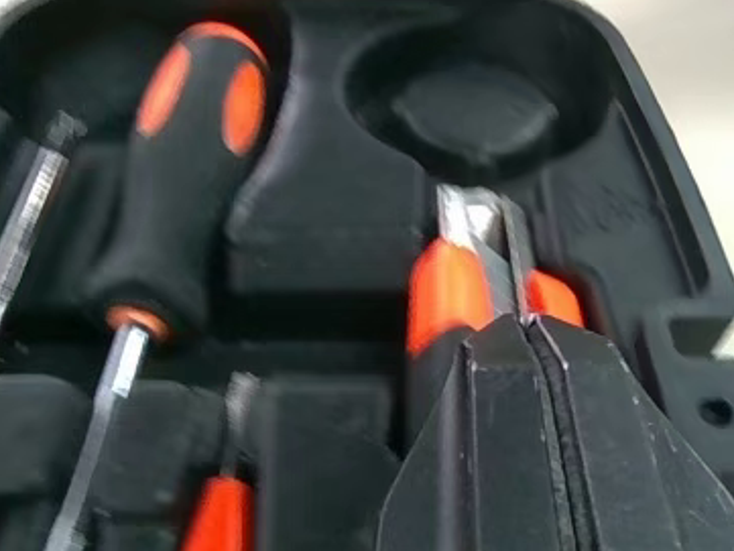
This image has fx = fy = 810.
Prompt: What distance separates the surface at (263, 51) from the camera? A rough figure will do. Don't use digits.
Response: Nineteen centimetres.

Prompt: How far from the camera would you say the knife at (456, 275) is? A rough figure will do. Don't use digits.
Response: Twelve centimetres.

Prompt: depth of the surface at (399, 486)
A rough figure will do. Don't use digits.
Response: Seven centimetres.

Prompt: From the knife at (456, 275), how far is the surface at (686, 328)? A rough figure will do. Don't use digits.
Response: Four centimetres.

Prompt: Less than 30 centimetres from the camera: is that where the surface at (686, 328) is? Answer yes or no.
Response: Yes.

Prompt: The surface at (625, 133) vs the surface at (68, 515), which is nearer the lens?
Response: The surface at (68, 515).

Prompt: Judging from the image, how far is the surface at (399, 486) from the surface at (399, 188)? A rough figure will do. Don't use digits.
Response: Nine centimetres.

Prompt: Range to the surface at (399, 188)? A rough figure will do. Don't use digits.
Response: Fifteen centimetres.

